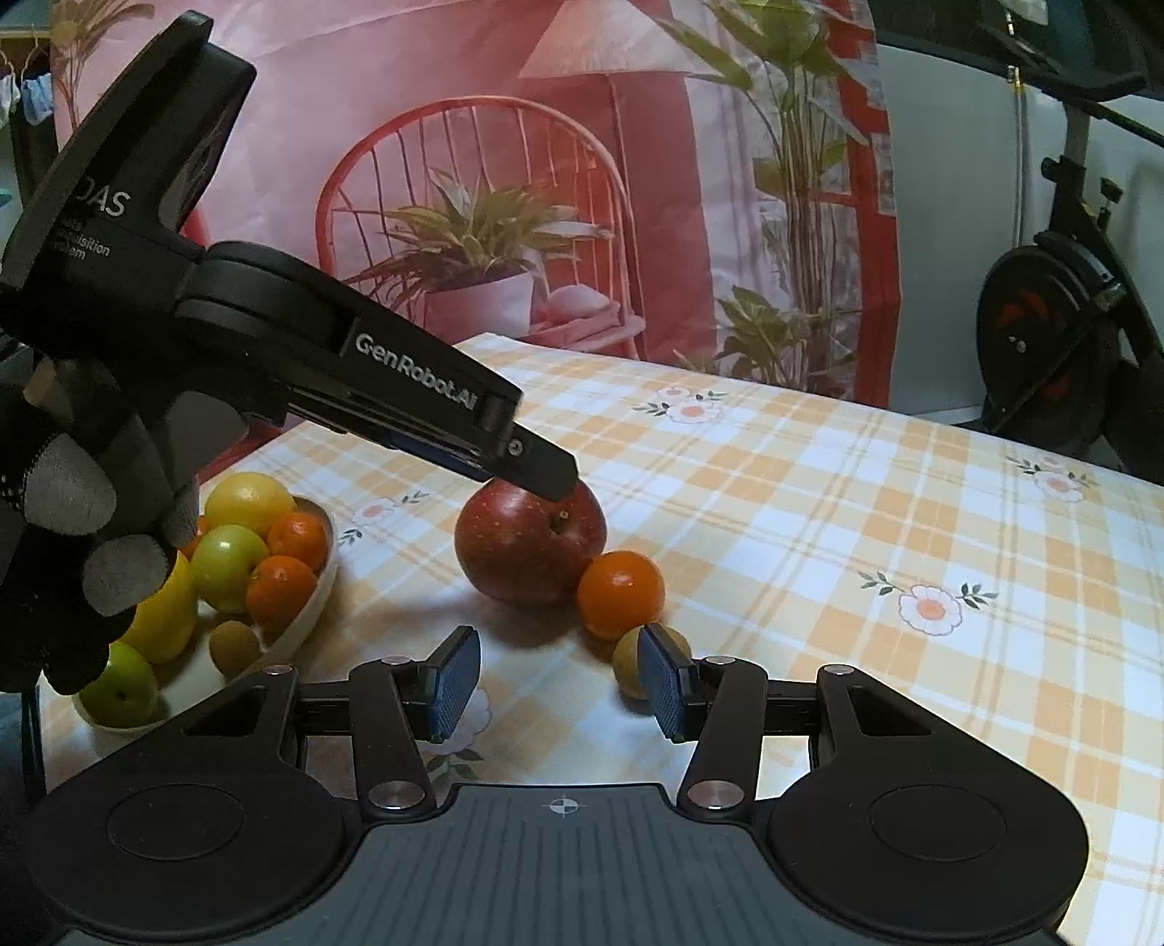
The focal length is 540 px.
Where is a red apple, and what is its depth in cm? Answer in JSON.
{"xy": [527, 550], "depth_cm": 21.0}
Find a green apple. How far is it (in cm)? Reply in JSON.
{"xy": [228, 553], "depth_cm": 24.4}
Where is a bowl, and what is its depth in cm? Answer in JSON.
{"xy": [191, 674], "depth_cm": 23.0}
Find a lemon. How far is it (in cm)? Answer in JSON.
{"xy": [159, 632], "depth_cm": 21.3}
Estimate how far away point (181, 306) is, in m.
0.085
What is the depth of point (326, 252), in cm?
57.7
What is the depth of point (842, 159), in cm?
62.8
